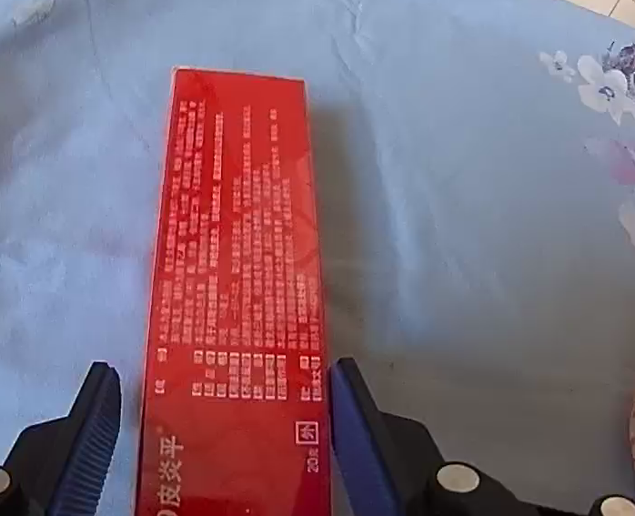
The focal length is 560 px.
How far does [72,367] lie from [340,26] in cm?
17.6

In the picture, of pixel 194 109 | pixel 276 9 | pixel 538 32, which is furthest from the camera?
pixel 538 32

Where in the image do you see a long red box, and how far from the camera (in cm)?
(241, 318), 12.2 cm

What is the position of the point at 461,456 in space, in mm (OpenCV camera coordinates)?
(41, 54, 144)

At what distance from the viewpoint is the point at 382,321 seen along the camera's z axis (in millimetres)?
159

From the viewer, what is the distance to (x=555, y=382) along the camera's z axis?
6.48 inches

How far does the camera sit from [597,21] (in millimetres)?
277

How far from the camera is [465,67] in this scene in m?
0.235

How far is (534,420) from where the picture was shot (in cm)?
15.6

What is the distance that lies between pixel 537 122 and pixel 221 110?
149 mm

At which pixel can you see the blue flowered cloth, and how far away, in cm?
[459, 127], 21.2 cm

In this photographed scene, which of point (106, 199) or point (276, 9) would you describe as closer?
point (106, 199)

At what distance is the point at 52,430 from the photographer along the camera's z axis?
8.5cm

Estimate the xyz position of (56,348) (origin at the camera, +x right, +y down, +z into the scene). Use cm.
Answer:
(-6.4, 2.3, 12.8)

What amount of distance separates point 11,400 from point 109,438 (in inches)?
1.34

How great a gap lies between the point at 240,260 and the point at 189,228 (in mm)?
14

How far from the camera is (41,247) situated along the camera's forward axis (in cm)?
14.0

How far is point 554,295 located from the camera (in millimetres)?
183

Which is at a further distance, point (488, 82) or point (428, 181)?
point (488, 82)
